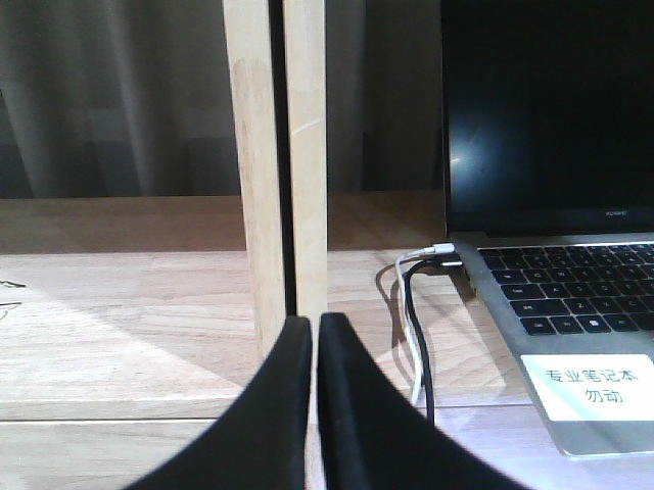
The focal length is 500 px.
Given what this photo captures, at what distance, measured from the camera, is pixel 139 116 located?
0.63 m

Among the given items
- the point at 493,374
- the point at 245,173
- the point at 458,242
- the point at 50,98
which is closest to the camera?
the point at 245,173

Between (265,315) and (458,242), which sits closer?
(265,315)

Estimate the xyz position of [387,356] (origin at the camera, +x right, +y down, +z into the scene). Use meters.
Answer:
(0.049, 0.090, 0.345)

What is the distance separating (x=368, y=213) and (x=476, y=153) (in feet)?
0.43

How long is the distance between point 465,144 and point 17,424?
40.4 cm

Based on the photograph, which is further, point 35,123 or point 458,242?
point 35,123

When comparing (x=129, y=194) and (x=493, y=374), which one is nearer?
(x=493, y=374)

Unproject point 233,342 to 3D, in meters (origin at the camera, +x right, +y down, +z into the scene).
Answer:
(-0.058, 0.083, 0.355)

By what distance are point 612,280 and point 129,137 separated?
0.56 metres

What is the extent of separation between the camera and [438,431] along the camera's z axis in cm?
7.2

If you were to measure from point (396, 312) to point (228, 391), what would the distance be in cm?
14.0

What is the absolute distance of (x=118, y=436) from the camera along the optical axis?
33.1 centimetres

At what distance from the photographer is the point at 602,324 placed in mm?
350

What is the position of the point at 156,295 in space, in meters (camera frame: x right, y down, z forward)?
(-0.128, 0.057, 0.407)

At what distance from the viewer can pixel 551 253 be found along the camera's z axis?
430mm

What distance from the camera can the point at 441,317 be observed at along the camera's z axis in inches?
14.96

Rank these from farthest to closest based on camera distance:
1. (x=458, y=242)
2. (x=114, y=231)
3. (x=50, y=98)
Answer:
(x=50, y=98) > (x=114, y=231) > (x=458, y=242)

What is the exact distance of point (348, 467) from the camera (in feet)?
0.20

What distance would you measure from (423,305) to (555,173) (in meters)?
0.18

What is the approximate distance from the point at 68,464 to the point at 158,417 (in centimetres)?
8.1

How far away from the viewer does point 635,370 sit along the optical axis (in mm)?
314

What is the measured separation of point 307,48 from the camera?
220 mm
